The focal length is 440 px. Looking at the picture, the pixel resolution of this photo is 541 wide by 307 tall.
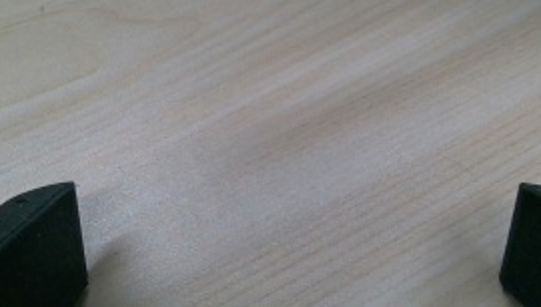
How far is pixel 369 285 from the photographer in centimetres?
9.8

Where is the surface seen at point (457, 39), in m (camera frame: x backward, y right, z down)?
(-0.134, 0.056, -0.034)

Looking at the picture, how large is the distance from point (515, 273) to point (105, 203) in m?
0.093

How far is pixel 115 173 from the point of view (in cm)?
11.0

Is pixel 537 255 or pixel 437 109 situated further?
pixel 437 109

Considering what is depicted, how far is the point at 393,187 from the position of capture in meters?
0.110

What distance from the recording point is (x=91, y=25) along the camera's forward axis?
133mm

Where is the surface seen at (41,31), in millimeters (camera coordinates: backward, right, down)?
(-132, -70, -37)

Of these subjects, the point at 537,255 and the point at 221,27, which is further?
the point at 221,27

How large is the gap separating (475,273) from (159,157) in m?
0.081

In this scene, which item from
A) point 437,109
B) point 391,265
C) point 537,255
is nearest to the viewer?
point 537,255

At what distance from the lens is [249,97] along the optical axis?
122 mm

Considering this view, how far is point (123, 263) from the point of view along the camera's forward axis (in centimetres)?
9.9

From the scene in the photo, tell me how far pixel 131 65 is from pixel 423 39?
87 millimetres

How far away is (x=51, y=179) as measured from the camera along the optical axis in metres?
0.108

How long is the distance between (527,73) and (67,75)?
132 millimetres

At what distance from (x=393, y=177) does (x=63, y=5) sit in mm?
113

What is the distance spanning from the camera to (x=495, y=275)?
0.100m

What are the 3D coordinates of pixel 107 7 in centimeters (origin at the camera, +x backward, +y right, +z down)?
(-13.7, -5.1, -4.6)

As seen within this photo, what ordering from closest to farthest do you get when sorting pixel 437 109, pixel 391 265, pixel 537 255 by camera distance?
pixel 537 255 → pixel 391 265 → pixel 437 109

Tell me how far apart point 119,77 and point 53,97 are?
0.019 metres

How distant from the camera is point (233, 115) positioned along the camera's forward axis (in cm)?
11.9
